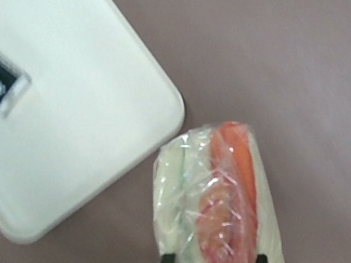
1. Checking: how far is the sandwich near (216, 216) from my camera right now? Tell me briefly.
The sandwich near (216, 216) is at a depth of 15.8 cm.
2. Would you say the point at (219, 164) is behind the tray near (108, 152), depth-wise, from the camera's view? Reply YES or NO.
NO
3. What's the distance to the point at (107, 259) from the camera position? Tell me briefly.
Looking through the camera, the point at (107, 259) is about 50.4 cm away.
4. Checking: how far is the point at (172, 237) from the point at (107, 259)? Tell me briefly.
As the crow flies, the point at (172, 237) to the point at (107, 259) is 36.5 cm.
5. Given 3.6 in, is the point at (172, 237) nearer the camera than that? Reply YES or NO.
NO
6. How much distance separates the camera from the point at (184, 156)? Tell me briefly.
The estimated depth of the point at (184, 156) from the camera is 19.0 cm.
